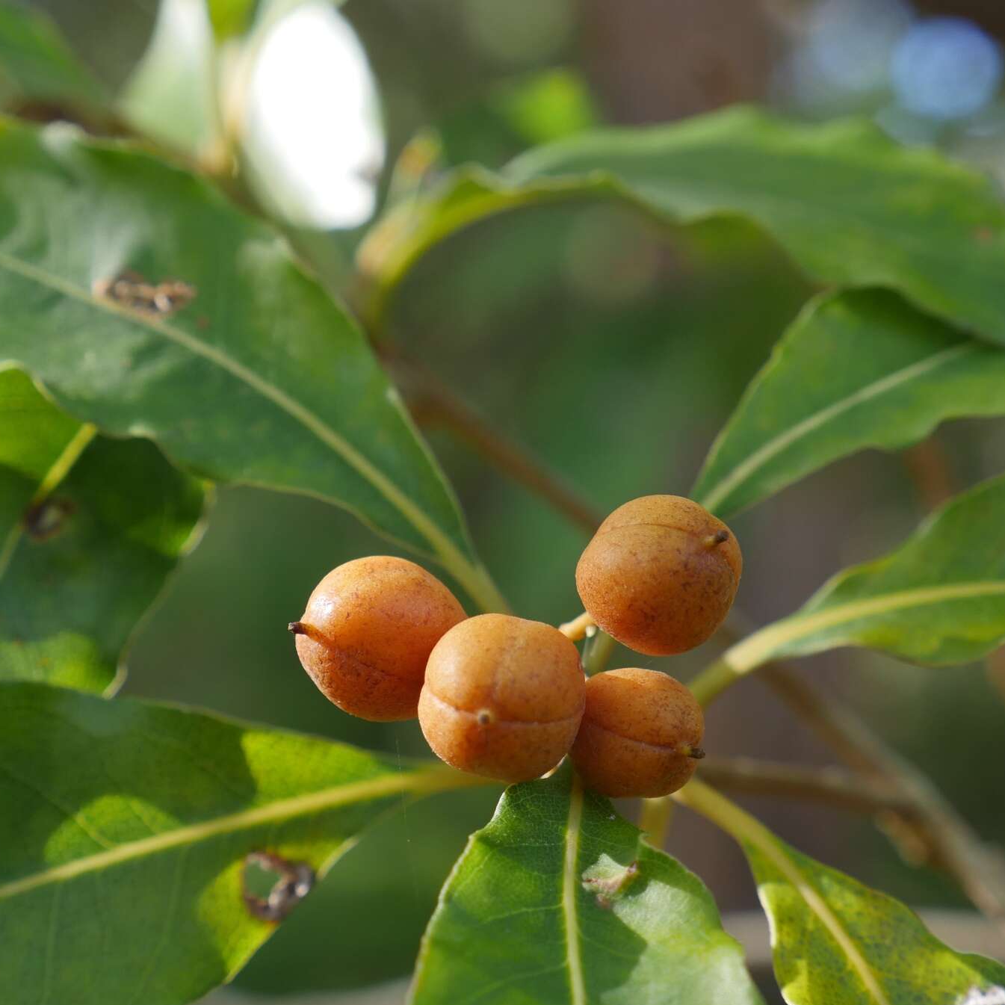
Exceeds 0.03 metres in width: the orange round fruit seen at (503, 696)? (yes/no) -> no
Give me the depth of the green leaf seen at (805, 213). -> 0.16 metres
